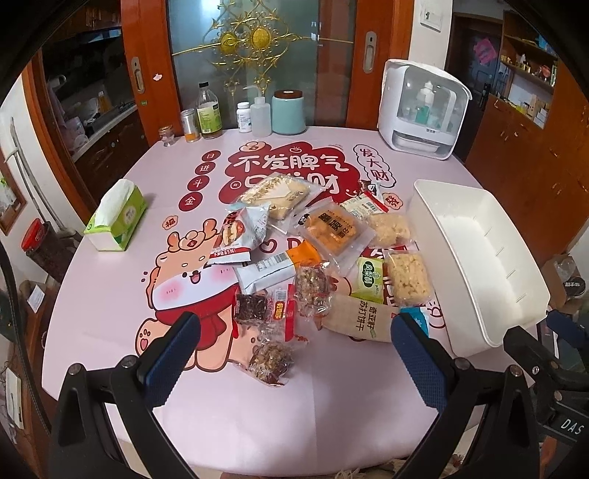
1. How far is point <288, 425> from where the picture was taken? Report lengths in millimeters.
210 millimeters, roughly.
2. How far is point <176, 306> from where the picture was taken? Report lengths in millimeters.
303 millimeters, roughly.
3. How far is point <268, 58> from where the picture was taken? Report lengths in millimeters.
530 millimeters, roughly.
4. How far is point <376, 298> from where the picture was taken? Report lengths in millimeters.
307 millimeters, roughly.
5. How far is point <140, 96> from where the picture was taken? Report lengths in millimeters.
557 millimeters, roughly.
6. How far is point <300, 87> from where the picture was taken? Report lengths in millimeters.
635 millimeters, roughly.
